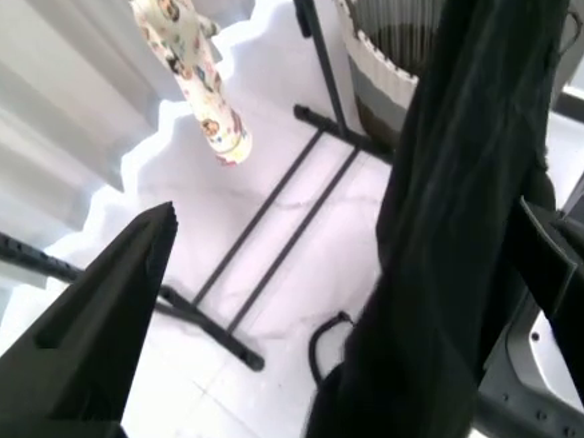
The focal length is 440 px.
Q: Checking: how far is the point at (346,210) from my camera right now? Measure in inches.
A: 50 inches
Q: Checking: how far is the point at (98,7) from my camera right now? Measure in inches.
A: 47 inches
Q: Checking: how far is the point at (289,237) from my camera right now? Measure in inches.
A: 50 inches
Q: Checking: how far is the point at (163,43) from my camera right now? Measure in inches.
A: 20 inches
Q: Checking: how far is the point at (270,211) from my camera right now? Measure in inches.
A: 52 inches
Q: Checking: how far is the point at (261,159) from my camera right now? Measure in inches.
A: 56 inches
